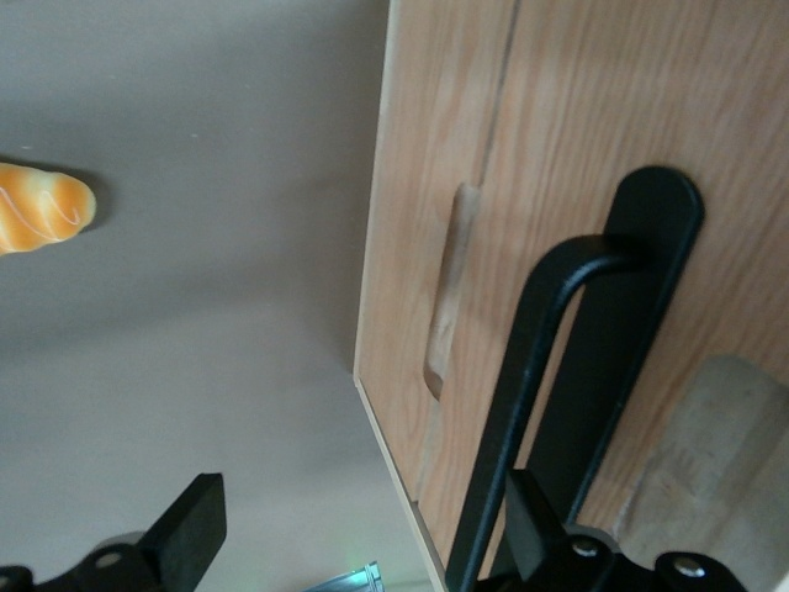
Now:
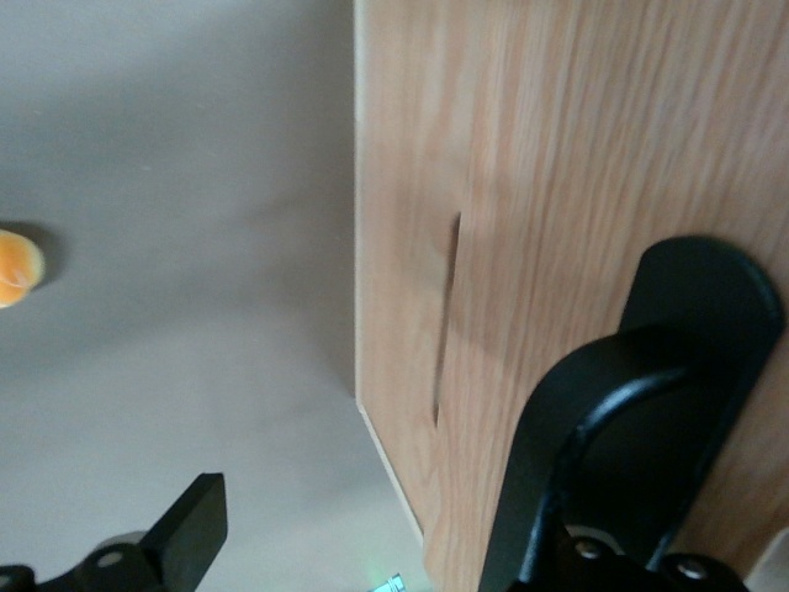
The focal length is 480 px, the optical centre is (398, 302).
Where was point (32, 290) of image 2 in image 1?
[82, 231]
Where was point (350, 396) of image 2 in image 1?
[348, 370]
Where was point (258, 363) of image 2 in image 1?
[268, 327]
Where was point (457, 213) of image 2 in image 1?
[460, 184]
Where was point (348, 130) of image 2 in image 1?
[372, 122]
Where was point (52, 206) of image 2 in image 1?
[110, 160]
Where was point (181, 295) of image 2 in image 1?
[209, 254]
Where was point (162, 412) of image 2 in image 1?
[176, 363]
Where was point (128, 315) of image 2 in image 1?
[160, 266]
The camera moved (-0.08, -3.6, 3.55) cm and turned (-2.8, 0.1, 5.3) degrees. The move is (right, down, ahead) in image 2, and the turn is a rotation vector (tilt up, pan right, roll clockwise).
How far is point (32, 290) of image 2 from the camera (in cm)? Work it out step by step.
In image 1: (82, 231)
Lens distortion: small
With the camera's turn undone = (82, 231) rotated by (2.8, -0.1, -5.3) degrees = (72, 237)
Parallax in y = 237 - 290 = -53 px
Pixels from centre = 237 - 302 = -65 px
Depth = (focal length · move down - pixels from centre · move ahead) / parallax = (480 · (-3.6) - (-65) · 3.55) / (-53) = (-1728 - (-230.75)) / (-53) = -1497.25 / (-53) = 28.2 cm
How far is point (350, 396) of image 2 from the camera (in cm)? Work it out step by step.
In image 1: (348, 370)
Lens distortion: small
With the camera's turn undone = (348, 370) rotated by (2.8, -0.1, -5.3) degrees = (353, 351)
Parallax in y = 351 - 396 = -45 px
Pixels from centre = 351 - 302 = 49 px
Depth = (focal length · move down - pixels from centre · move ahead) / parallax = (480 · (-3.6) - 49 · 3.55) / (-45) = (-1728 - 173.95) / (-45) = -1901.95 / (-45) = 42.3 cm
